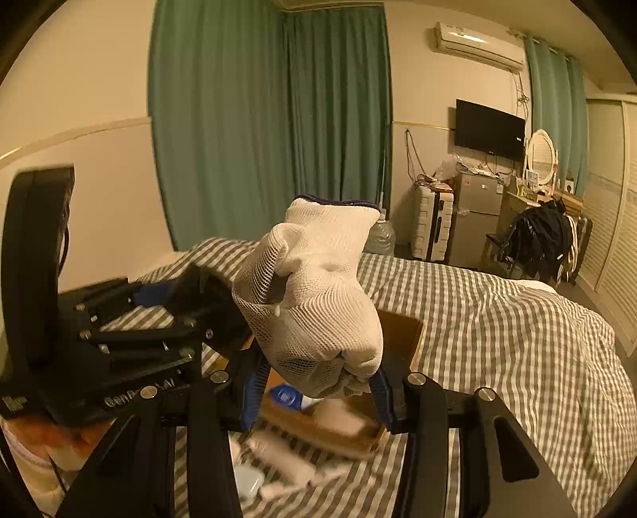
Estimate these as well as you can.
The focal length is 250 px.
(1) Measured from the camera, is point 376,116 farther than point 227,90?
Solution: yes
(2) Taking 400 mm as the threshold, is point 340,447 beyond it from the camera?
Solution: no
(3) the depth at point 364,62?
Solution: approx. 1591 mm
